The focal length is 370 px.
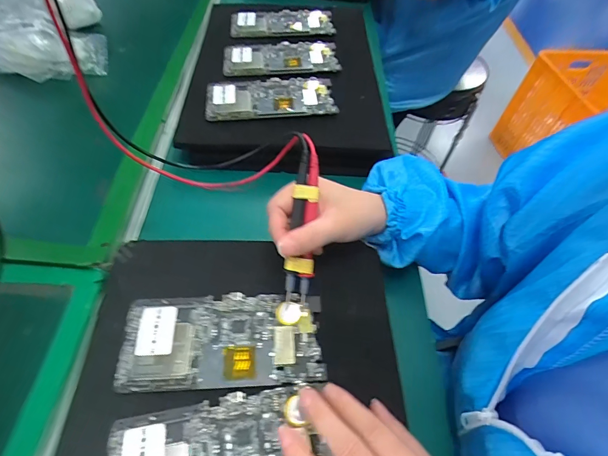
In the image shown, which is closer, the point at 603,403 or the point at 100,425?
the point at 603,403

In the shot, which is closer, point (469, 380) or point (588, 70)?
point (469, 380)

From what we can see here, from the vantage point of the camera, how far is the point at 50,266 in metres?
0.339

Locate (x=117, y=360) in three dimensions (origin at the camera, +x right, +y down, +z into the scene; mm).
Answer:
(-145, 103, 287)

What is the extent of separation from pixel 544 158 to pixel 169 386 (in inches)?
13.80

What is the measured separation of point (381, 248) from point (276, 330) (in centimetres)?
13.1

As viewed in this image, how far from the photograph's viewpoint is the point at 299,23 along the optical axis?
0.577 m

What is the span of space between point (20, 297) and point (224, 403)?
0.671ft

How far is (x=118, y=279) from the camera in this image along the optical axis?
0.330 meters

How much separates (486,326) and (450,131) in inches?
43.91

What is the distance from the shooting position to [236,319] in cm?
30.7

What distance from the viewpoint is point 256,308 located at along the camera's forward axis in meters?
0.313

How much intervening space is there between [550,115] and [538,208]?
1.299 metres

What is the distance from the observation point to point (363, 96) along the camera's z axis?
47.2cm

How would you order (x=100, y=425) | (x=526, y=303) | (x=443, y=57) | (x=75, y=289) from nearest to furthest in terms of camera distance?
(x=100, y=425), (x=526, y=303), (x=75, y=289), (x=443, y=57)

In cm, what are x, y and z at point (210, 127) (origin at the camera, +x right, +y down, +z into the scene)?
(-11.2, -12.0, 44.0)

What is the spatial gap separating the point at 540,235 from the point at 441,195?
0.090 metres

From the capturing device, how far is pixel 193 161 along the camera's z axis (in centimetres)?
43.5

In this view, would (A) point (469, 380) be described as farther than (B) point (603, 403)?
Yes

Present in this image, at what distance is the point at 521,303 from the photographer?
0.969 ft

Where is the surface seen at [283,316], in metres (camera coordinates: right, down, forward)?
(-0.017, 0.074, 0.308)

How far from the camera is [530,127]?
1.365 m

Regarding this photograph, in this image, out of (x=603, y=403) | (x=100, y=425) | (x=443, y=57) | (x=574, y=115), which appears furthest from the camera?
(x=574, y=115)
